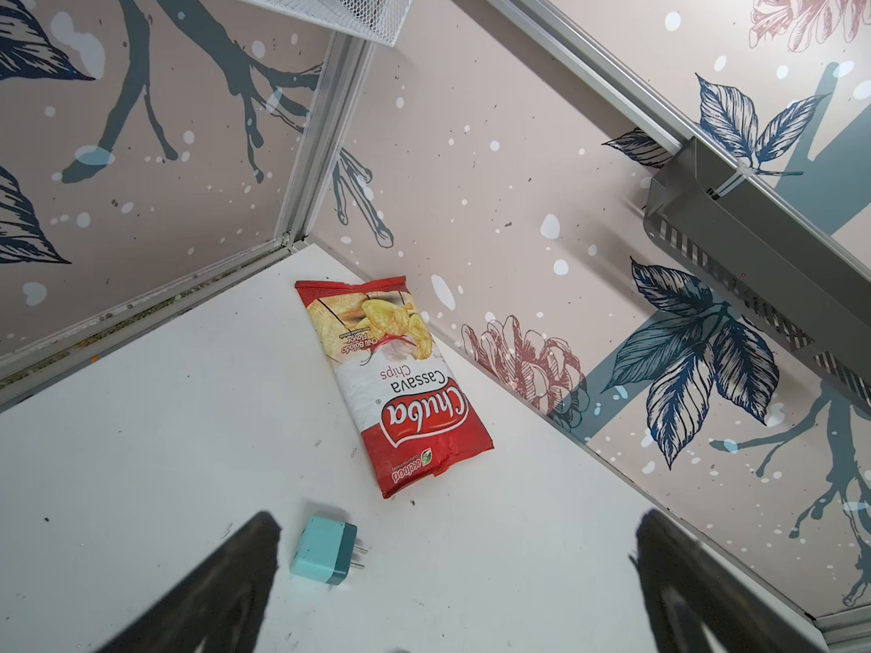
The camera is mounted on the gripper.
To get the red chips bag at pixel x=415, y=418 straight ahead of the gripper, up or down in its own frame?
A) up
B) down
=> B
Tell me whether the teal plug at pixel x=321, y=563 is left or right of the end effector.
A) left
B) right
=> A
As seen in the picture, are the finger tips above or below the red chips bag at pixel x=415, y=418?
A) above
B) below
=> B
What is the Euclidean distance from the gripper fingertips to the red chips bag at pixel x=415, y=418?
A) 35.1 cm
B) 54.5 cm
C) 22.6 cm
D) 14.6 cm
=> A
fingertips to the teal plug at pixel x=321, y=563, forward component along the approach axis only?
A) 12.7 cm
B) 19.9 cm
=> A
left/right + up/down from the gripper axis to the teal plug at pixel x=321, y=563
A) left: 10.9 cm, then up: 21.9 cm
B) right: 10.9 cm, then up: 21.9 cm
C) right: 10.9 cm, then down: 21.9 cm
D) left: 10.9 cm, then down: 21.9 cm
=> D
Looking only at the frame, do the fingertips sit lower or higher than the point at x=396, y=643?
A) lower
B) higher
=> B
